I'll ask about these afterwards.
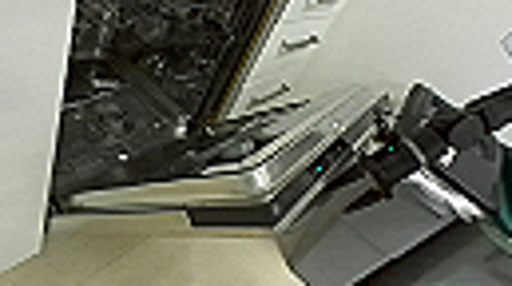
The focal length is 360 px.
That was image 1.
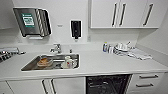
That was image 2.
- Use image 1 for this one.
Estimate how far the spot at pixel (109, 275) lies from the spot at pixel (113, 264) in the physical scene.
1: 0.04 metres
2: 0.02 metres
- 1
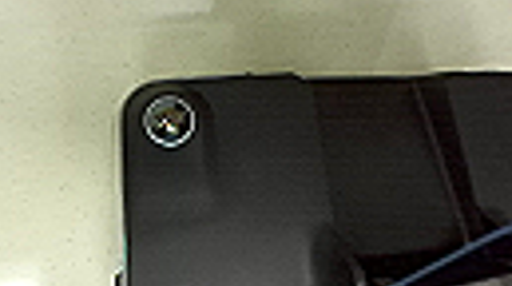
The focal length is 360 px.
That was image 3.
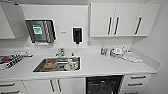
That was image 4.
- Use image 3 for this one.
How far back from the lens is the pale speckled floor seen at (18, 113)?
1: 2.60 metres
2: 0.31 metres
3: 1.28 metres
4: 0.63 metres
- 4
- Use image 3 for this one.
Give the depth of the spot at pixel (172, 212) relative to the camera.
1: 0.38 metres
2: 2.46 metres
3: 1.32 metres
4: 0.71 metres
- 1
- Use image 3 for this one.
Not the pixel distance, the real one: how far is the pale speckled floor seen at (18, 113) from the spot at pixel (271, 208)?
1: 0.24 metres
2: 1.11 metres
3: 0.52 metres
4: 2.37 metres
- 3
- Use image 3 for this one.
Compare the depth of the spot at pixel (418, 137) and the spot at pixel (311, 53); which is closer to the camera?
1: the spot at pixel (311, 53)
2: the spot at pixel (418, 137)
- 2
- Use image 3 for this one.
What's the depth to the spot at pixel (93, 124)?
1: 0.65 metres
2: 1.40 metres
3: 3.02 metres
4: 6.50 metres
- 1
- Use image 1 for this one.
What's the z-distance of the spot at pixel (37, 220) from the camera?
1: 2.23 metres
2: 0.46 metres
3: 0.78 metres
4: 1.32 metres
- 3
